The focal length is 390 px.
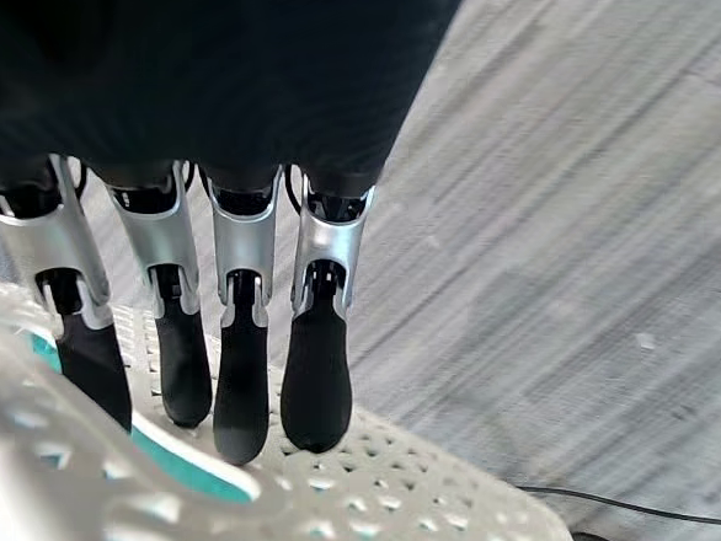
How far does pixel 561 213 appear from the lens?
0.600 m

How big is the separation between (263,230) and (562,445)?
0.605 meters

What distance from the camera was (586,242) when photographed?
1.922ft

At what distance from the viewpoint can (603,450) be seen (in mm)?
547

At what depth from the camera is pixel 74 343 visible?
98 millimetres

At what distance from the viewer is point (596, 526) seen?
530 millimetres

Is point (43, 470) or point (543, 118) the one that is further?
point (543, 118)

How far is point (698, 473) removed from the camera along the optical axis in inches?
20.15

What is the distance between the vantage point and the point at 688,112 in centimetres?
57.8

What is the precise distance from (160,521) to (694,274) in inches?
26.32

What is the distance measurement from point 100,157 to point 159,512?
0.078 meters

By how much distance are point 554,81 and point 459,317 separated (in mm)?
381

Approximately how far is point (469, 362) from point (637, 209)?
0.313 metres

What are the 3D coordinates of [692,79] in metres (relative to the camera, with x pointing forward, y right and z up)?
(0.581, 0.454, 0.261)

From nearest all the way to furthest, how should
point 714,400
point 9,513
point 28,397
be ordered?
point 9,513 < point 28,397 < point 714,400

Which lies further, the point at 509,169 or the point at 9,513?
the point at 509,169

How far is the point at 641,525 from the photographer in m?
0.521

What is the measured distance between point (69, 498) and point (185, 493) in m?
0.027

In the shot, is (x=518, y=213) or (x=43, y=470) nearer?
(x=43, y=470)

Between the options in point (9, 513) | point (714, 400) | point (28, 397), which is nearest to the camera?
point (9, 513)

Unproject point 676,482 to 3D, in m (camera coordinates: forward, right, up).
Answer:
(0.520, 0.410, -0.277)

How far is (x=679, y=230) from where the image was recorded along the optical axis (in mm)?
560

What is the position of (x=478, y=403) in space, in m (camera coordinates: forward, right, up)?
(0.598, 0.178, -0.204)
